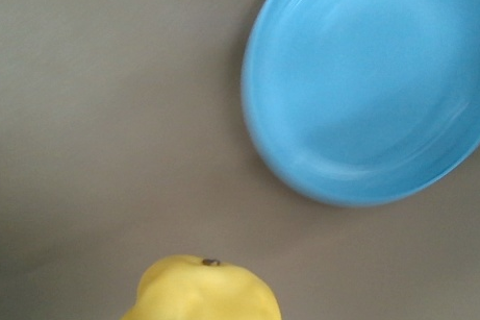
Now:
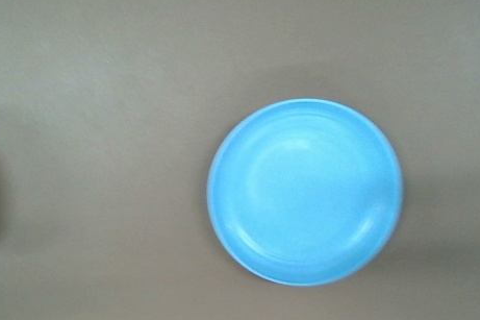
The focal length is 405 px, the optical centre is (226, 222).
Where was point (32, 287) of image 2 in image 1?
[64, 302]
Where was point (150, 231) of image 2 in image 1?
[185, 191]
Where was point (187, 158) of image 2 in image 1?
[204, 76]
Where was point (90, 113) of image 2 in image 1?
[47, 56]
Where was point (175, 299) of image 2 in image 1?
[242, 261]
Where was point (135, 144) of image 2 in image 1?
[126, 80]
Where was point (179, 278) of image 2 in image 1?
[240, 235]
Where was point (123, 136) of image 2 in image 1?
[105, 74]
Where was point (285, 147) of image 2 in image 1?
[339, 13]
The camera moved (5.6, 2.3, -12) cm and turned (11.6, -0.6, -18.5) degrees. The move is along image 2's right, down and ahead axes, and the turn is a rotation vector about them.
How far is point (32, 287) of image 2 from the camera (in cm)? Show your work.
Match in image 1: (64, 302)
Lens distortion: small
Without the rotation = (64, 302) rotated by (-11.6, 0.6, 18.5) degrees = (30, 331)
Disparity in y = 331 - 287 = 44 px
Pixels from centre = 331 - 222 = 109 px
Depth = (focal length × move down - pixels from centre × move ahead) / disparity = (405 × 2.3 - 109 × (-12)) / 44 = (931.5 - (-1308)) / 44 = 2239.5 / 44 = 50.9 cm
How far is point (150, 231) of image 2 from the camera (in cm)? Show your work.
Match in image 1: (185, 191)
Lens distortion: small
Without the rotation = (185, 191) rotated by (-11.6, 0.6, 18.5) degrees = (188, 261)
Disparity in x = 188 - 150 = 38 px
Pixels from centre = 188 - 226 = -38 px
Depth = (focal length × move right - pixels from centre × move ahead) / disparity = (405 × 5.6 - (-38) × (-12)) / 38 = (2268 - 456) / 38 = 1812 / 38 = 47.7 cm
